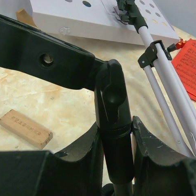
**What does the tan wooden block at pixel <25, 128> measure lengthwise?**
~78 mm

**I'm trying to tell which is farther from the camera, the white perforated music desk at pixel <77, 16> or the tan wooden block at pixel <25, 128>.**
the white perforated music desk

